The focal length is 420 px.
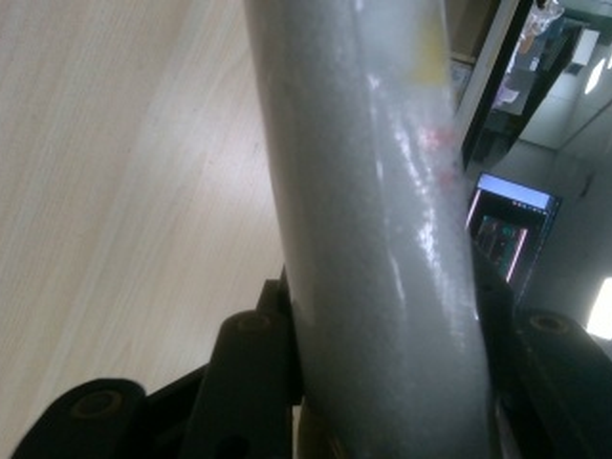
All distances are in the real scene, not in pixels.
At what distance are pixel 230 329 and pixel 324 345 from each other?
0.056 ft

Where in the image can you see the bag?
[373, 220]

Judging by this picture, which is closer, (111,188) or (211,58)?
(111,188)

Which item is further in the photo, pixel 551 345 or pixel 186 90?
pixel 186 90

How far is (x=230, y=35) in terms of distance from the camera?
28.2cm

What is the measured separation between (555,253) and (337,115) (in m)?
4.392

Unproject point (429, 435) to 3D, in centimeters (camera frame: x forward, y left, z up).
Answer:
(6.4, -1.9, -3.2)

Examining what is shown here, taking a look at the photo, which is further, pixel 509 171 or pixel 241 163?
pixel 509 171

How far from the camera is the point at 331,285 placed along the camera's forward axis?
67 millimetres

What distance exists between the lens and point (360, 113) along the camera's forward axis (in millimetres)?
64

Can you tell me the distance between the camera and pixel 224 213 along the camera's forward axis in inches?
14.35

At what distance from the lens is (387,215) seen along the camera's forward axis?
0.064 meters

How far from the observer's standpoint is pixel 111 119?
0.221 m

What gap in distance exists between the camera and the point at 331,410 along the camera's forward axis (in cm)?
6.9

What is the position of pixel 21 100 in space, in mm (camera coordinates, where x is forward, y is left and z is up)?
(177, 115, 53)

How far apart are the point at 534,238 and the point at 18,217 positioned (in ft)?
11.978

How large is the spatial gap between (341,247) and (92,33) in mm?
187

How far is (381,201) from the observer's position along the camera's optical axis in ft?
0.211
